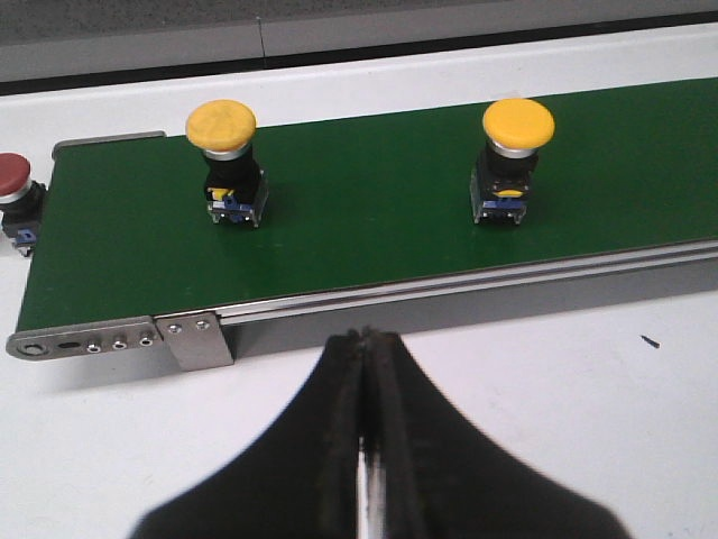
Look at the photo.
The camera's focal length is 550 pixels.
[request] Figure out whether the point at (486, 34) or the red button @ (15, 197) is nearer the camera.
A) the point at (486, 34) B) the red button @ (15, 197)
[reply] B
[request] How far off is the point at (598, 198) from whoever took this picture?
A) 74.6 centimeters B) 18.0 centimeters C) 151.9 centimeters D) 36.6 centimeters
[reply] D
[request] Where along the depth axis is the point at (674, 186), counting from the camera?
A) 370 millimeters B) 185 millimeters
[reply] A
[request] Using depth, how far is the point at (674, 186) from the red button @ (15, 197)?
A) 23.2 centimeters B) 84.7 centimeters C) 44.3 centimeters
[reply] C
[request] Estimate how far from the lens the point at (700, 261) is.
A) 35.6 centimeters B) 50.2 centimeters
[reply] A
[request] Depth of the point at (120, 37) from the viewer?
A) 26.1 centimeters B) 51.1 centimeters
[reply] B
